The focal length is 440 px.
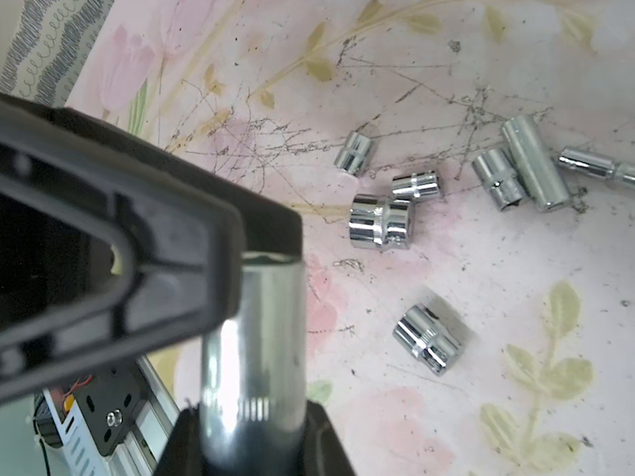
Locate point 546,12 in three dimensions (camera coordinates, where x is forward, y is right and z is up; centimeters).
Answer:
(26.4, 12.9, 12.2)

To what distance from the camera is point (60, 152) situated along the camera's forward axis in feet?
0.184

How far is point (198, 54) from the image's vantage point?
40.2cm

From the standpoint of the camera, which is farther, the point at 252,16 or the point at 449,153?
the point at 252,16

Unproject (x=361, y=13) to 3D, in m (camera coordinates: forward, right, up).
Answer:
(0.322, 0.032, 0.158)

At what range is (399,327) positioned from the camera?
0.259 meters

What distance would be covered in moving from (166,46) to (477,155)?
328mm

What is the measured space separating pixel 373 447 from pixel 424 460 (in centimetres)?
2.9

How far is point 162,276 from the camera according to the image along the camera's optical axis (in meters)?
0.058

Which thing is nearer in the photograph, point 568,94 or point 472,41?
point 568,94

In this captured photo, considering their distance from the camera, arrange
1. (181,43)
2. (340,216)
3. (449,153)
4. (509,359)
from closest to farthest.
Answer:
(509,359) → (449,153) → (340,216) → (181,43)

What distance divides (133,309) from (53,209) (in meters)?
0.018

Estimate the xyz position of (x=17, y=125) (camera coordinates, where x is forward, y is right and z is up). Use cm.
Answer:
(5.6, -4.3, 1.5)

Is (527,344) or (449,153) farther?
(449,153)

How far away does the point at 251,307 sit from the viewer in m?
0.077

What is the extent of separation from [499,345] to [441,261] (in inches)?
1.92

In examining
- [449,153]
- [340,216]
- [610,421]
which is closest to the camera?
[610,421]

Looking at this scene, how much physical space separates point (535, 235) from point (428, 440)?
4.67 inches

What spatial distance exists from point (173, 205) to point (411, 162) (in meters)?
0.250

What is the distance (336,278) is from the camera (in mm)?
306

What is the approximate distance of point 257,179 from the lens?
1.139 feet

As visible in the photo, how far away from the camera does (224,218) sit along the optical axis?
2.32 inches

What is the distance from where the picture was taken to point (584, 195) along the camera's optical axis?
0.248m
